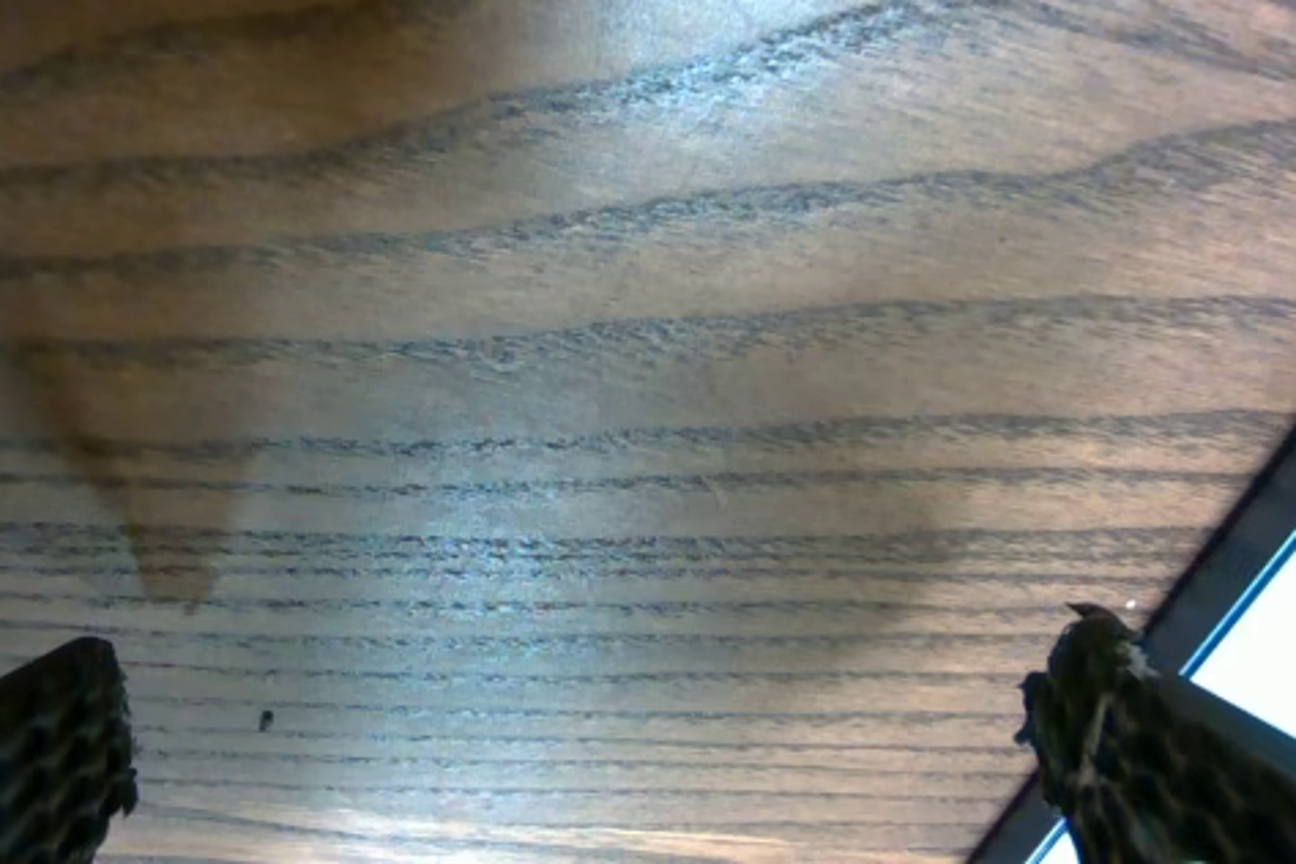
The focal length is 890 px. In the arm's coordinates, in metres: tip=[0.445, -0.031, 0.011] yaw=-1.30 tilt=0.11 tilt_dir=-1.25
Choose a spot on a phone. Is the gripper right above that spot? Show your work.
Phone: at (1289, 619)
Going straight down, the gripper lands at: (537, 580)
Error right in the picture ≈ 0.106 m
Error up in the picture ≈ -0.012 m
Picture right, in the arm's axes = (cos(yaw), sin(yaw)) = (cos(-1.30), sin(-1.30)) = (0.267, -0.964)
Picture up, in the arm's axes = (-sin(yaw), cos(yaw)) = (0.964, 0.267)
Move = error right × picture right + error up × picture up = 0.106 × (0.267, -0.964) + (-0.012) × (0.964, 0.267) = (0.017, -0.105) m
Target = tip + move = (0.445, -0.031) + (0.017, -0.105) = (0.462, -0.136) m
Length of the move = √(0.017² + (-0.105)²) = 0.106 m
Lined up (within 0.02 m)? 0.106 ≥ 0.02, so no
